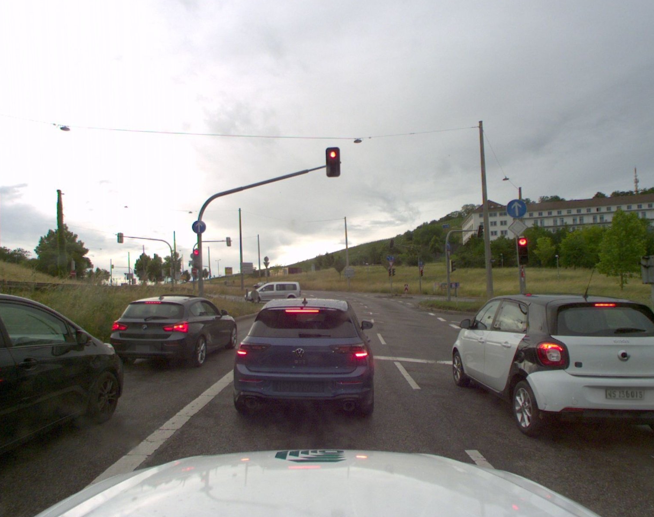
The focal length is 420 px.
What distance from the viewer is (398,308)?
1127 inches

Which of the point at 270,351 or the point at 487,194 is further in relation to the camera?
the point at 487,194

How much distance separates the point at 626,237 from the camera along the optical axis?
1535 inches

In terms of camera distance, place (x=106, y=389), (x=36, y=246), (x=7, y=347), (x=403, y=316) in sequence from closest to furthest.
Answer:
(x=7, y=347) < (x=106, y=389) < (x=403, y=316) < (x=36, y=246)

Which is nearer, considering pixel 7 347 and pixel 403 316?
pixel 7 347

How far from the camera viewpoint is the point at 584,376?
14.1 feet

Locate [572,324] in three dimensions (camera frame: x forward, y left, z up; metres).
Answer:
(4.64, -2.63, -0.71)

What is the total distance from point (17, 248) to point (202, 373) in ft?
244

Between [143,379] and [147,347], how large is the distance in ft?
2.00

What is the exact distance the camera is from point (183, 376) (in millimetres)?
7346

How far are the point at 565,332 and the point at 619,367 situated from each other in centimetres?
58

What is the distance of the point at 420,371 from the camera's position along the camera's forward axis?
801cm

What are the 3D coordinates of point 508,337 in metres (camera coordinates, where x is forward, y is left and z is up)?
(5.12, -2.16, -0.95)

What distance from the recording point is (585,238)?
235 feet

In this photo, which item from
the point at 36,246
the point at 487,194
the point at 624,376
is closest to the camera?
the point at 624,376

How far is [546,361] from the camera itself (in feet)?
14.7

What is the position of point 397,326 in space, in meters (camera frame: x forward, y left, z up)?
(17.74, -2.89, -2.86)

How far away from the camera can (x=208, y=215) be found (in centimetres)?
1813

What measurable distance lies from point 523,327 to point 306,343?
8.38ft

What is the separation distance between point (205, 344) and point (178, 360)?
0.93m

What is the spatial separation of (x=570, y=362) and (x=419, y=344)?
26.6 feet

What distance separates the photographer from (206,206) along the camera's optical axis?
18.1 meters

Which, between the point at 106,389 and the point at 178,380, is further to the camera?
the point at 178,380
